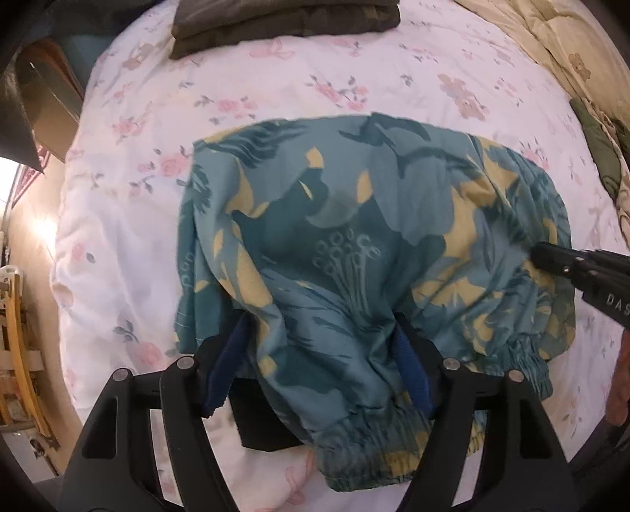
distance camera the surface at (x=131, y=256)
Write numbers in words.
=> Five inches.
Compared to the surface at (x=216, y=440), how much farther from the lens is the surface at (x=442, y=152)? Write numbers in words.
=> One inch.
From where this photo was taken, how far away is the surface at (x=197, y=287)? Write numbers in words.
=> Four inches.
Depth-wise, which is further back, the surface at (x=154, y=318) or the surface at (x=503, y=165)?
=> The surface at (x=503, y=165).
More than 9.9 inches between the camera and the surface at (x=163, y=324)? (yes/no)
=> No.
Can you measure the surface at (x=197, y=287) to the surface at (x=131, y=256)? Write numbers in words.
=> Two inches.
